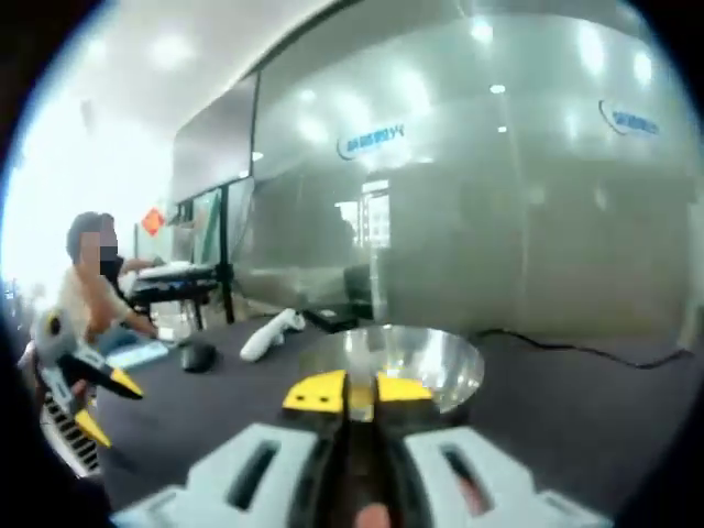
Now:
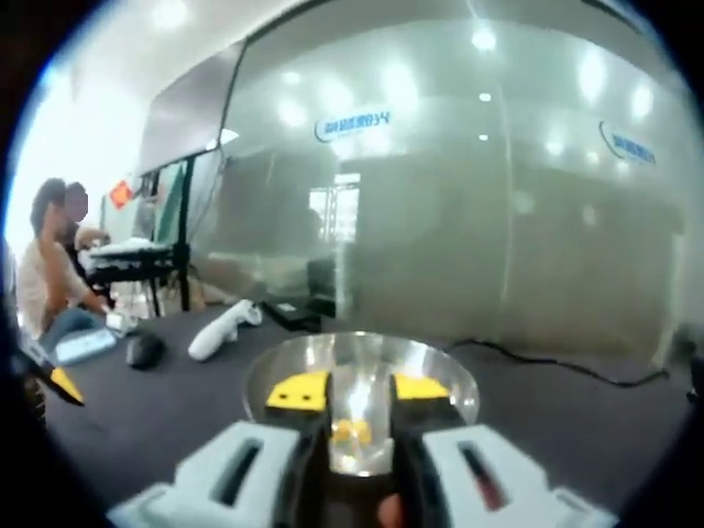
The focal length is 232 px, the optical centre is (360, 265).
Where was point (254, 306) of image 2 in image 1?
[298, 313]
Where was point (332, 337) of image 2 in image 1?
[364, 330]
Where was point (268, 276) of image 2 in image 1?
[309, 287]
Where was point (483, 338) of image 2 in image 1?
[506, 327]
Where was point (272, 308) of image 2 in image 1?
[314, 314]
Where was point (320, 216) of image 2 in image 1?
[353, 225]
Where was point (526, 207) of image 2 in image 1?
[537, 197]
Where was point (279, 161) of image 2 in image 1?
[308, 179]
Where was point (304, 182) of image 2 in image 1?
[333, 196]
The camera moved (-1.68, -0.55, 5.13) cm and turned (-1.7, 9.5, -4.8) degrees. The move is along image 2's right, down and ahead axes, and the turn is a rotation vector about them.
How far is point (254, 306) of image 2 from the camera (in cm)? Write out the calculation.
Match in image 1: (298, 313)
Lens distortion: too large to triangulate
Estimated depth ≈ 50.4 cm
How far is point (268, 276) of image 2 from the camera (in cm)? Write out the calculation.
Match in image 1: (309, 287)
Lens distortion: small
Corrected for the turn = (309, 287) rotated by (1.7, -9.5, 4.8) degrees = (265, 275)
Parallax in x = 265 - 268 = -3 px, too small to triangulate
Estimated depth ≈ 75.0 cm
